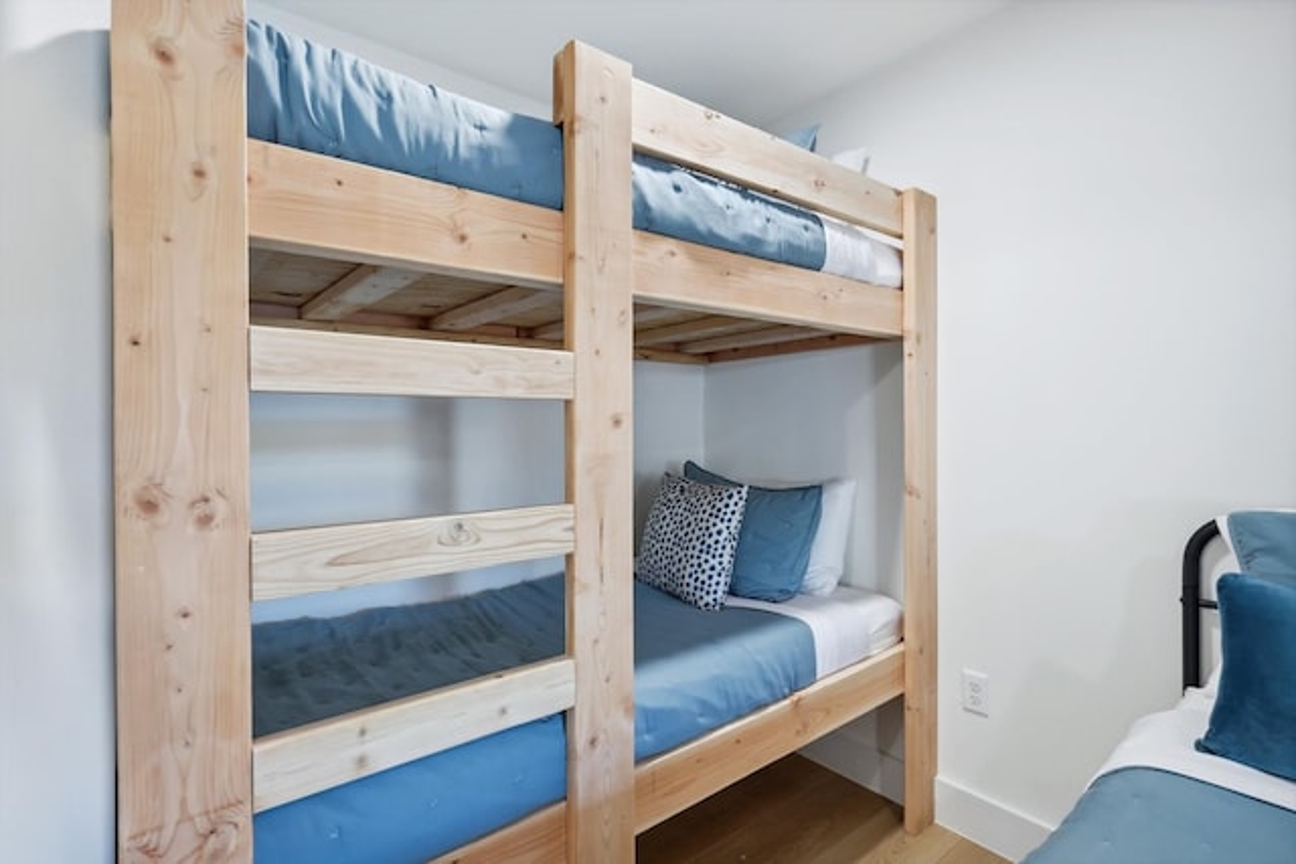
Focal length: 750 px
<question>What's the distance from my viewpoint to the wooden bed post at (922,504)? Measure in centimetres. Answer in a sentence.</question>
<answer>The camera is separated from the wooden bed post at (922,504) by 208.7 cm.</answer>
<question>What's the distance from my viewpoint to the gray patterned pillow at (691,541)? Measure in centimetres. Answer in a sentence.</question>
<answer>The camera is separated from the gray patterned pillow at (691,541) by 212.9 cm.</answer>
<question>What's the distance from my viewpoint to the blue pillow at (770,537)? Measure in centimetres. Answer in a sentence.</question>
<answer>The camera is separated from the blue pillow at (770,537) by 219.1 cm.</answer>
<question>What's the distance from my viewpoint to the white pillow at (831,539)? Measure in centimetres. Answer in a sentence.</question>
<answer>The camera is separated from the white pillow at (831,539) by 226.4 cm.</answer>
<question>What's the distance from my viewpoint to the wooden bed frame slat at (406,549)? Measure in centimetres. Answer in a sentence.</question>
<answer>The camera is separated from the wooden bed frame slat at (406,549) by 119.5 cm.</answer>
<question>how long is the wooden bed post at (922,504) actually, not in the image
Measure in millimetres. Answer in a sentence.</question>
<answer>Based on the photo, the length of the wooden bed post at (922,504) is estimated at 1761 mm.</answer>
